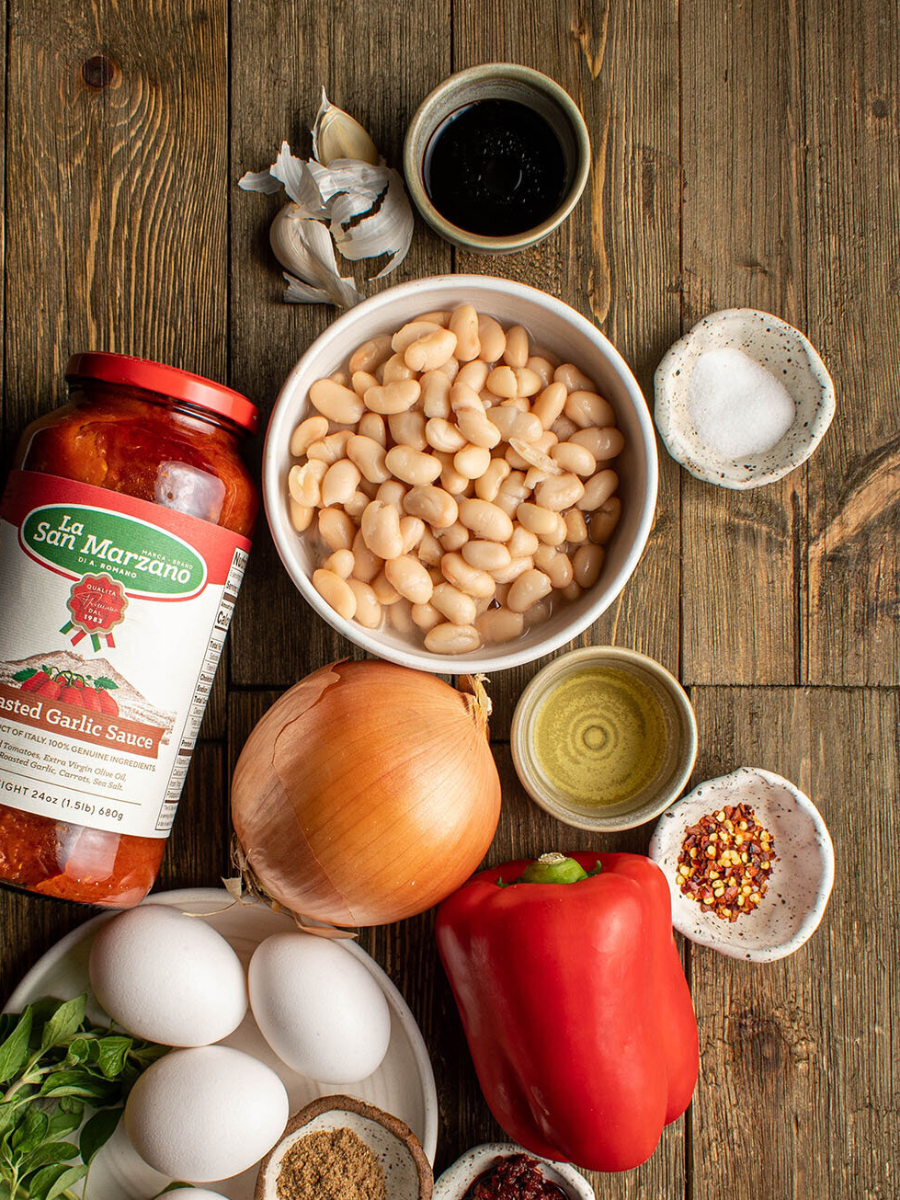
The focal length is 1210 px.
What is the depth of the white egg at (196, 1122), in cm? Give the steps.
Edges: (124, 1112), (288, 1112)
Physical size ≈ 5.7 cm
Size in pixels = 288 - 124 = 164 px
Distance = focal length · physical size / size in pixels = 1210 · 5.7 / 164 = 42.1 cm
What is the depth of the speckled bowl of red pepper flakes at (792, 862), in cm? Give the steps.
Edges: (743, 767), (743, 960)
Physical size ≈ 7.4 cm
Size in pixels = 960 - 767 = 193 px
Distance = focal length · physical size / size in pixels = 1210 · 7.4 / 193 = 46.4 cm
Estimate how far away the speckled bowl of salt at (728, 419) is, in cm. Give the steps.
Edges: (745, 307), (744, 490)
Physical size ≈ 7.0 cm
Size in pixels = √((745 - 744)² + (490 - 307)²) = 183 px
Distance = focal length · physical size / size in pixels = 1210 · 7.0 / 183 = 46.3 cm
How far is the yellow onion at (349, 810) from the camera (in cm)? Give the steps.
Edges: (230, 795), (500, 793)
Physical size ≈ 9.3 cm
Size in pixels = √((500 - 230)² + (795 - 793)²) = 270 px
Distance = focal length · physical size / size in pixels = 1210 · 9.3 / 270 = 41.7 cm
